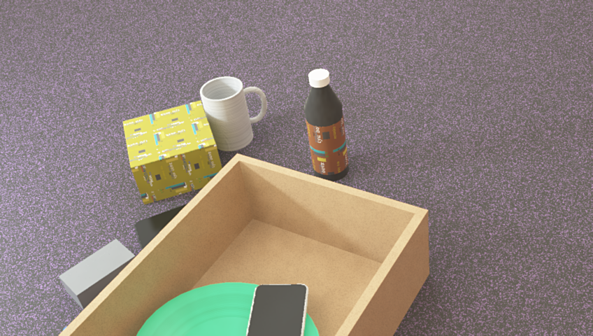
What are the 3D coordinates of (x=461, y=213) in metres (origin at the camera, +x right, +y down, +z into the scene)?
(0.245, 0.067, 1.047)

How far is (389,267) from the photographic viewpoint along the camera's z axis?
32.50 inches

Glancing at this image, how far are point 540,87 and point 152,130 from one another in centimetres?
68.8

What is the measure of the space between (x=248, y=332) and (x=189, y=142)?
377mm

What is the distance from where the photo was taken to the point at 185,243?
3.145 feet

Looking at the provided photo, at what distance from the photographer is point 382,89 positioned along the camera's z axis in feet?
4.35

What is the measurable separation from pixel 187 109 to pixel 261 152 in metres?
0.15

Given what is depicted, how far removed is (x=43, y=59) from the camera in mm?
1595

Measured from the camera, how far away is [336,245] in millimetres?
1019

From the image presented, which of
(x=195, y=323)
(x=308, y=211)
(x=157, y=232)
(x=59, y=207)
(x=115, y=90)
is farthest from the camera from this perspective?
(x=115, y=90)

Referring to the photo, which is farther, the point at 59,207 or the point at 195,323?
the point at 59,207

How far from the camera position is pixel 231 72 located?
1445 millimetres

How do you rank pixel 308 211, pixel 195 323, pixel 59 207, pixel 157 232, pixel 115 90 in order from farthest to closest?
pixel 115 90 > pixel 59 207 > pixel 157 232 > pixel 308 211 > pixel 195 323

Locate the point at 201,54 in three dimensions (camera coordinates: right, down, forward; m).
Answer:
(-0.204, -0.245, 1.519)

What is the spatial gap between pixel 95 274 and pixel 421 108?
2.060ft

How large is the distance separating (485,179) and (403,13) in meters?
0.57

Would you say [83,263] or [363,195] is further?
[83,263]

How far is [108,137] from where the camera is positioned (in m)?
1.32

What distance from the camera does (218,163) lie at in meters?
1.15

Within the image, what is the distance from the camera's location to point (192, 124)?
1177 millimetres

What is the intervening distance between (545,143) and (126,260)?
0.68m

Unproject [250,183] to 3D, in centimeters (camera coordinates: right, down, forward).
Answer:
(-6.8, 2.3, 103.9)

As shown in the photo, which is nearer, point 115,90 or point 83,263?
point 83,263
